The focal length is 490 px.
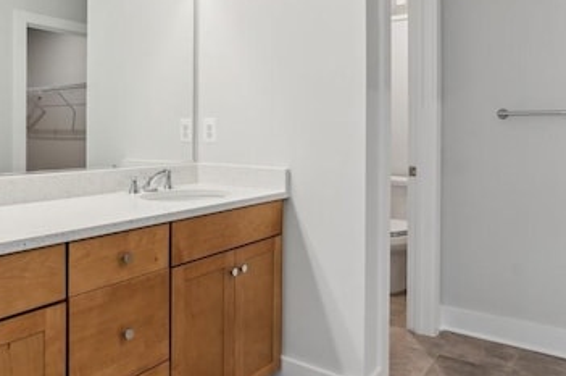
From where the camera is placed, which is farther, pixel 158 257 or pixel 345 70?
pixel 345 70

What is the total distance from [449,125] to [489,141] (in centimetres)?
22

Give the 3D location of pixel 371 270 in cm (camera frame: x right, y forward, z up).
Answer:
(34, 197, -31)

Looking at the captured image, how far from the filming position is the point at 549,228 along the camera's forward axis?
253 cm

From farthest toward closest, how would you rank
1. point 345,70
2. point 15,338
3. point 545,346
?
point 545,346 → point 345,70 → point 15,338

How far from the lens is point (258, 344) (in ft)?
6.49

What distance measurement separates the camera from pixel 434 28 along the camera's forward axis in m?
2.56

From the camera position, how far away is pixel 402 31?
3846 mm

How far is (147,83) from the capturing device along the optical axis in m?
2.16

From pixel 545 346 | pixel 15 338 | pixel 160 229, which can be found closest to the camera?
pixel 15 338

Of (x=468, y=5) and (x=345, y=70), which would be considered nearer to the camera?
(x=345, y=70)

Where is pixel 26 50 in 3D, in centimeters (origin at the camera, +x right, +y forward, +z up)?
(-92, 167, 49)

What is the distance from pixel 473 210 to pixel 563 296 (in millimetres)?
563

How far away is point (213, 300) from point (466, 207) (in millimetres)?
1616

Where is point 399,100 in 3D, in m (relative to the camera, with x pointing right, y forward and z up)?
(0.92, 3.89, 0.71)

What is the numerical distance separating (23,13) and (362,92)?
1265 millimetres

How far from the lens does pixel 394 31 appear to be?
12.7 ft

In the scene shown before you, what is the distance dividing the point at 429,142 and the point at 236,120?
1.10 meters

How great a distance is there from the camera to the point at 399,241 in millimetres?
3308

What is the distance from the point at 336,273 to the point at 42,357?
3.68 feet

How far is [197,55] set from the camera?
2.28 m

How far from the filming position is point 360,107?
1.85 meters

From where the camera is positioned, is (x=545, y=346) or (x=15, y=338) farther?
(x=545, y=346)
